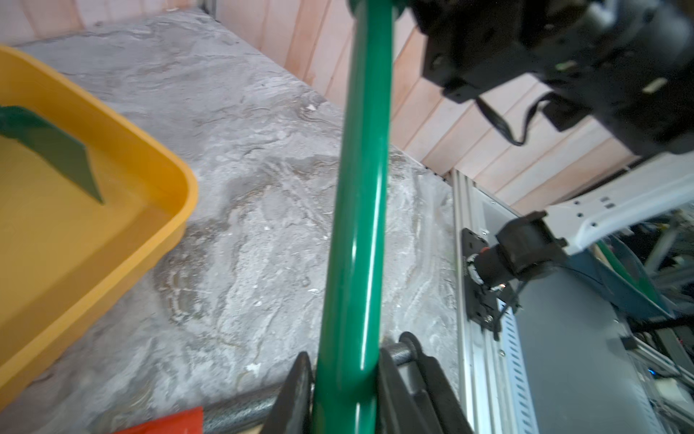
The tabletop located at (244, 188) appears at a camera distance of 34.0 centimetres.
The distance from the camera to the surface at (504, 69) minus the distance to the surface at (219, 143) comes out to -25.1 centimetres.
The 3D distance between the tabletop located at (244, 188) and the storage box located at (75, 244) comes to 17.1 centimetres.
